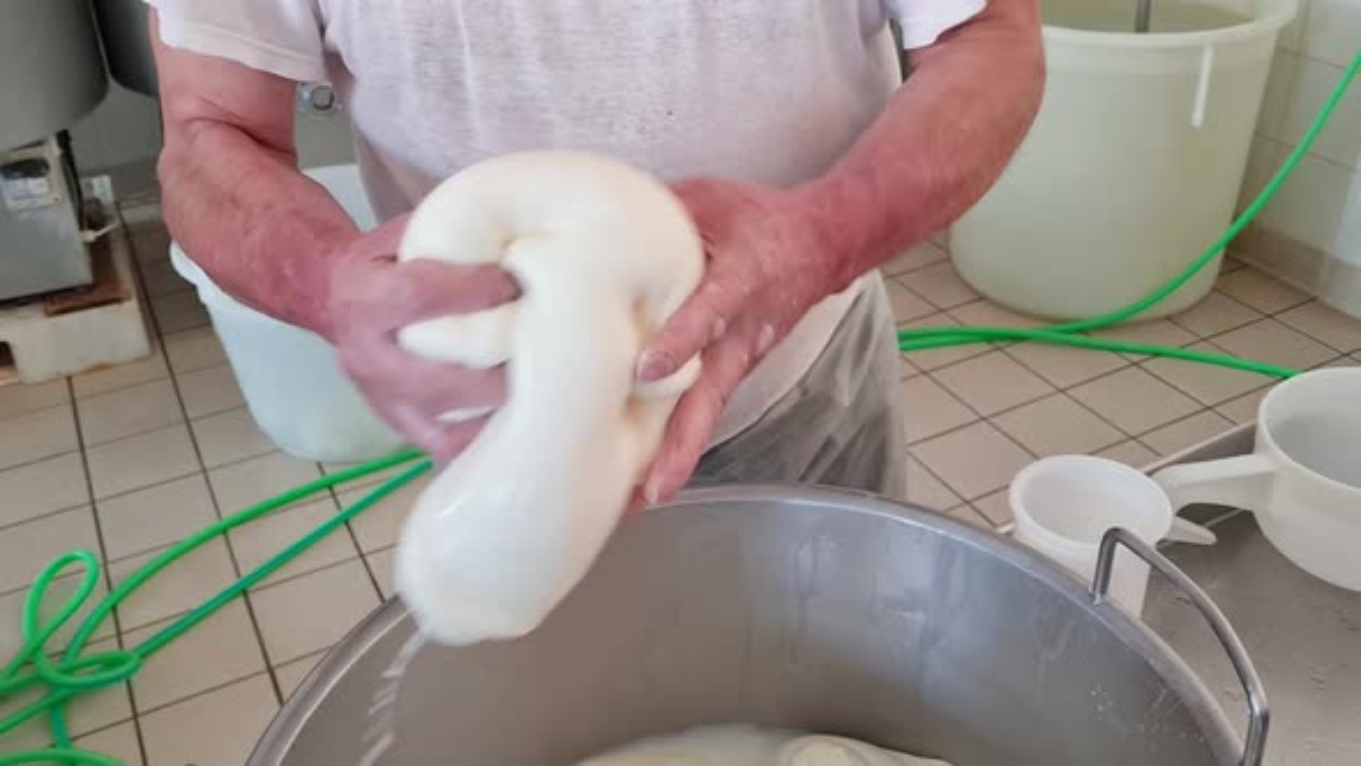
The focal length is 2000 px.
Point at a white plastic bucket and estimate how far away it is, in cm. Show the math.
Location: (296, 361)
Endpoints: (307, 171), (319, 460)
Apparent size = √((319 - 307)² + (460 - 171)²) = 289 px
Real size ≈ 37.0 cm
Depth = focal length · real size / apparent size = 2000 · 37.0 / 289 = 256.1 cm
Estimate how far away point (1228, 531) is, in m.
1.524
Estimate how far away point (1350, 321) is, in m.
2.918
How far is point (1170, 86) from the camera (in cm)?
266.6
